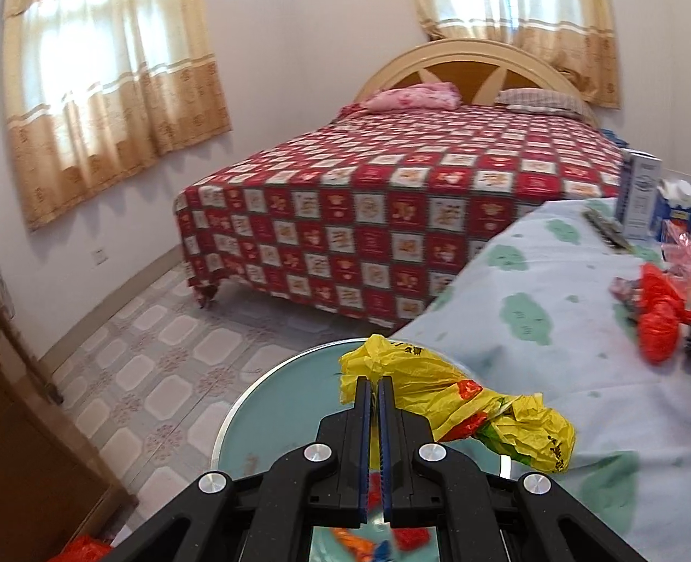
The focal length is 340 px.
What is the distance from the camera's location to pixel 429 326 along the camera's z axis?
39.3 cm

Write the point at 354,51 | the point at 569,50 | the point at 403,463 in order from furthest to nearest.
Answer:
the point at 354,51, the point at 569,50, the point at 403,463

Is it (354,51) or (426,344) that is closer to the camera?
(426,344)

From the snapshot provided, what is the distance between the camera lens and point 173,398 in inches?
42.71

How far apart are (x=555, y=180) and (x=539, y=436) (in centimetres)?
66.9

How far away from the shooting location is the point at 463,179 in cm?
67.7

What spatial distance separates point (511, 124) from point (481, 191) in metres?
1.029

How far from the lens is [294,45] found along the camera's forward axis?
101.57 inches

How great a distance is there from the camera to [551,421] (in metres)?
0.109

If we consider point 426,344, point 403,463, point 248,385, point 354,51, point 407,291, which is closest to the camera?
point 403,463

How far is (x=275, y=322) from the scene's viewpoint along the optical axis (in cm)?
136.3

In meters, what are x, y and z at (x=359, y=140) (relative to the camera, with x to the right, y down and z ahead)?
(0.047, -0.552, 1.250)

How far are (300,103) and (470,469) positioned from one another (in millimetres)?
3288

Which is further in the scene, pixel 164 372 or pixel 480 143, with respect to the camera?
pixel 164 372

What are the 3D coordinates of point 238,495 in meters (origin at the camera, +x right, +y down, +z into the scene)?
(-0.027, 0.050, 0.066)

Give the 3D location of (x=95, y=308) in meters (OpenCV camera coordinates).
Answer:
(-1.496, 0.133, 1.599)

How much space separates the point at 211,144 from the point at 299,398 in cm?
235.1

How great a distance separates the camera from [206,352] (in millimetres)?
1273

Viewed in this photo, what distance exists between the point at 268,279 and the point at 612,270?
1.064 m

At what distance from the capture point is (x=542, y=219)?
0.428m

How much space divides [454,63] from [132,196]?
2.415 meters

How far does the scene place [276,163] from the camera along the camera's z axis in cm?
113.9

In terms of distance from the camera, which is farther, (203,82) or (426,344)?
(203,82)
